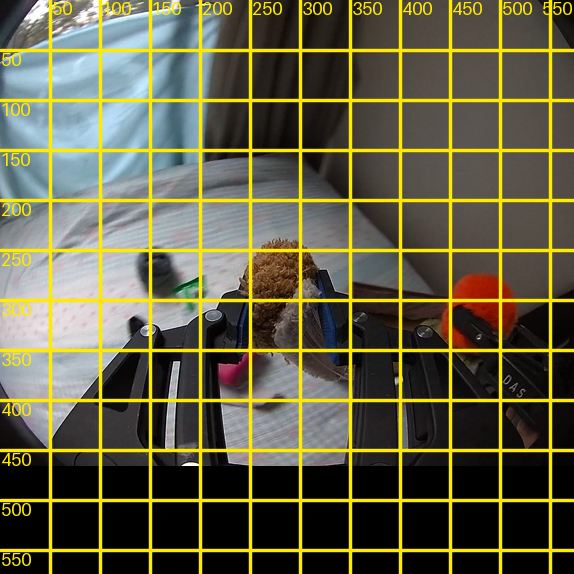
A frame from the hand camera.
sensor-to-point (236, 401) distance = 295 millimeters
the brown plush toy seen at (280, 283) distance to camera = 102 millimeters
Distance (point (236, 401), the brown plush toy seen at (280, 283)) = 365 millimeters
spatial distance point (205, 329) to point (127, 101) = 951 millimeters
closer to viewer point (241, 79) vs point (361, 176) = point (241, 79)
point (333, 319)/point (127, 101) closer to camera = point (333, 319)
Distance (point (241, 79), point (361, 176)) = 578 millimeters
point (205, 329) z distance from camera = 69 millimeters
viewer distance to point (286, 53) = 636 millimeters
